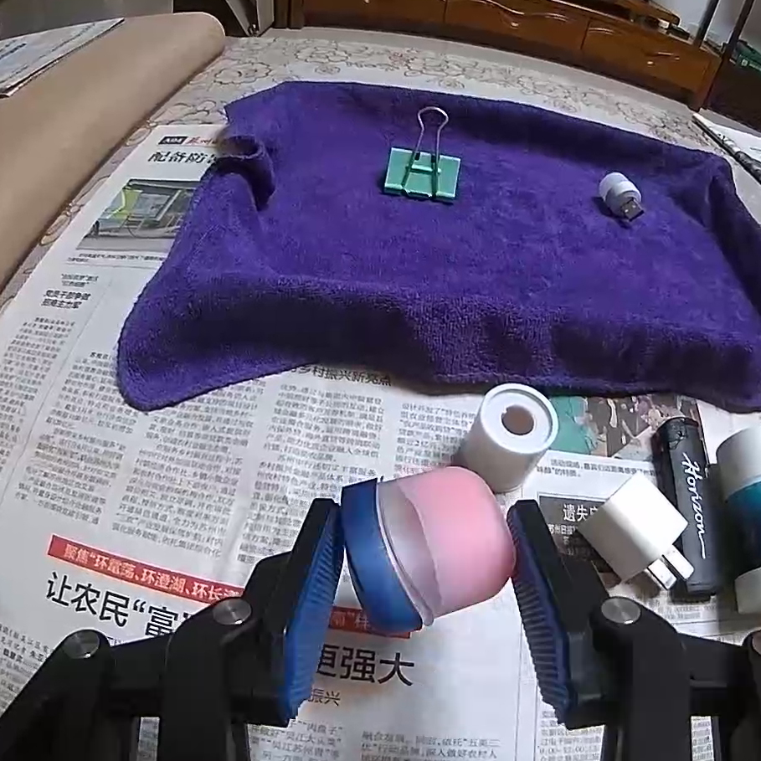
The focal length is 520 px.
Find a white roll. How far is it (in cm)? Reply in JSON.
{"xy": [509, 433], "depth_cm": 17.0}
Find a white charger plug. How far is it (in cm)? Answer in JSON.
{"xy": [637, 530], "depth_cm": 15.8}
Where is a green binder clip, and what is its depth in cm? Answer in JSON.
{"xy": [423, 169], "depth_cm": 27.7}
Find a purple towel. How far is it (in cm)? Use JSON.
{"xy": [475, 270], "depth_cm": 25.2}
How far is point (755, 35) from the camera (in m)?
1.739
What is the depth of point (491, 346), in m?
0.200
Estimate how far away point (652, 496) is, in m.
0.166
